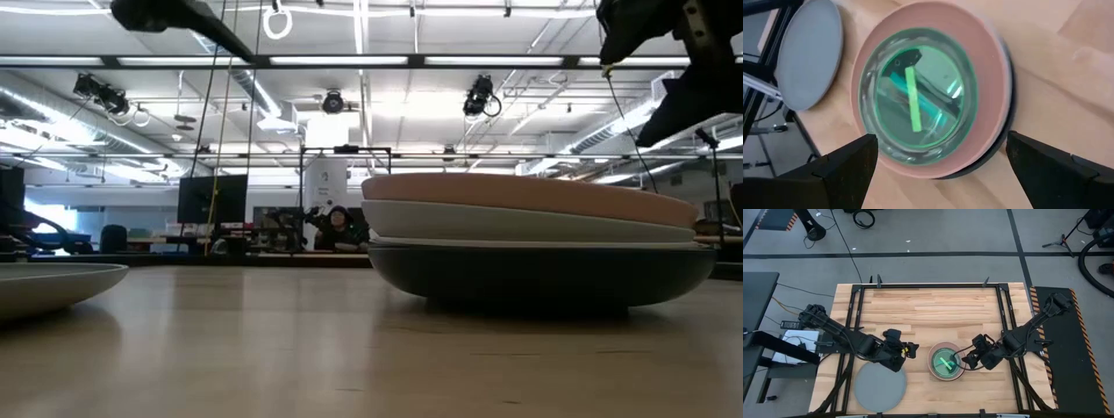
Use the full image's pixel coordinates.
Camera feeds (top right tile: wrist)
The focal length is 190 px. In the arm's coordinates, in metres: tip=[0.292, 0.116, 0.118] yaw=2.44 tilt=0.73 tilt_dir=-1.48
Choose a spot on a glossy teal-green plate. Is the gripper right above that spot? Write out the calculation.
Glossy teal-green plate: at (916, 92)
Spot straight below the gripper: (983, 135)
Error right in the image ≈ -0.078 m
Error up in the image ≈ 0.048 m
Image right, in the arm's axes = (cos(yaw), sin(yaw)) = (cos(2.44), sin(2.44)) = (-0.764, 0.645)
Image up, in the arm's axes = (-sin(yaw), cos(yaw)) = (-0.645, -0.764)
Move = error right × image right + error up × image up = -0.078 × (-0.764, 0.645) + 0.048 × (-0.645, -0.764) = (0.029, -0.087) m
New position = tip + move = (0.292, 0.116) + (0.029, -0.087) = (0.321, 0.029) m
Length of the move = √(0.029² + (-0.087)²) = 0.092 m
Lined up (within 0.02 m)? 0.092 ≥ 0.02, so no
